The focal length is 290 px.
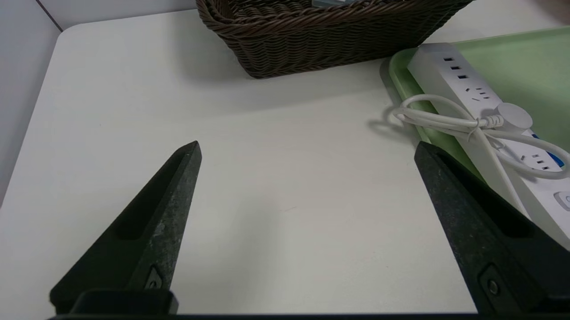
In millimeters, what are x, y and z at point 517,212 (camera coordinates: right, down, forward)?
(67, 15, 81)

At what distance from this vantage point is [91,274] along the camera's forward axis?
0.210 feet

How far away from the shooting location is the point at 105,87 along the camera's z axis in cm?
35.6

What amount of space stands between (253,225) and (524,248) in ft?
0.706

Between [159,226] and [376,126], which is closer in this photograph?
[159,226]

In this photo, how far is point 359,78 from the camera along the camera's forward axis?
1.143 feet

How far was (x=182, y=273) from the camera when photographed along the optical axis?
0.244 m

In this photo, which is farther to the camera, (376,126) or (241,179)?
(376,126)

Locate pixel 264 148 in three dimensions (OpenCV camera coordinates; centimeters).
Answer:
(-1.8, -1.0, 30.3)

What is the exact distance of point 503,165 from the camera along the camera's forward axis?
0.241m

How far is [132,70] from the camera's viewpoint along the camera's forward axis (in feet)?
1.214

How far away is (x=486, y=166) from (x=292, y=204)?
17.5 centimetres

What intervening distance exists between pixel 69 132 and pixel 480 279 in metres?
0.389

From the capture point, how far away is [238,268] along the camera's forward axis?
245 millimetres

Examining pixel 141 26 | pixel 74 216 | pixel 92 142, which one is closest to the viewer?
pixel 74 216

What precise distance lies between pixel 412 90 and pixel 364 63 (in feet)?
0.227

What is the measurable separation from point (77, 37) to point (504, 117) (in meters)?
0.530

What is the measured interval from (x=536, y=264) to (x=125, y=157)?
329mm

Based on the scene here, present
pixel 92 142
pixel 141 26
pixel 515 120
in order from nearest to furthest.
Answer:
pixel 515 120, pixel 92 142, pixel 141 26

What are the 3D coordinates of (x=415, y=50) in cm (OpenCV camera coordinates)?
(16.6, -13.5, 35.6)

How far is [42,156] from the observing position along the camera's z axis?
0.309 meters

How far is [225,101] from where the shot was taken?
0.337 metres

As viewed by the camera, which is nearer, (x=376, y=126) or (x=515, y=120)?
(x=515, y=120)
